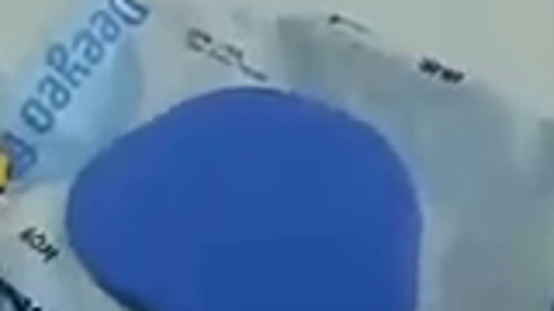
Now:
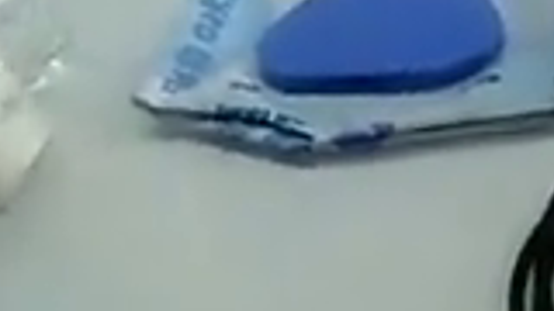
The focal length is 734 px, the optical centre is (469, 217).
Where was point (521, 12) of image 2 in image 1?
[457, 294]
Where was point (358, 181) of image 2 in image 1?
out of view
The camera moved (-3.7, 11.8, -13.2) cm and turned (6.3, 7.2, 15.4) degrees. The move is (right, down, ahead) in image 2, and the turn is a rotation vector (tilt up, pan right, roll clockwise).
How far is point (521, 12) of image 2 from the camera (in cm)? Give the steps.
In image 1: (457, 294)
Lens distortion: too large to triangulate
Estimated depth ≈ 28.1 cm
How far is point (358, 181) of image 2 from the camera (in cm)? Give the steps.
In image 1: out of view, so can't triangulate
Estimated depth ≈ 25.9 cm
